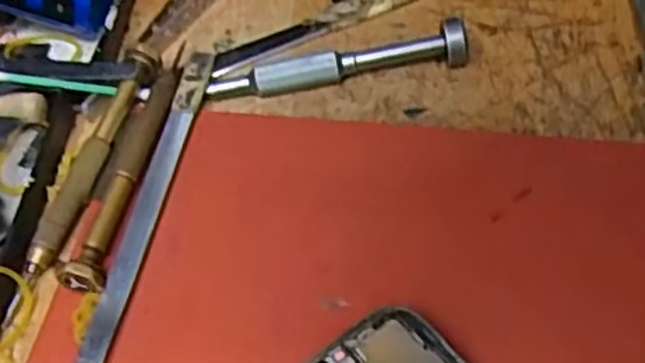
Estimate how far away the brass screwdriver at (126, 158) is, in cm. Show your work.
Opposite edges: (180, 55), (68, 288)
Real size across the line of sight: about 9.0 cm
Size in the image = sqrt((180 - 68)^2 + (288 - 55)^2) = 259 px
Focal length: about 800 px
Distance from the camera = focal length * real size / size in the image = 800 * 9.0 / 259 = 27.8 cm
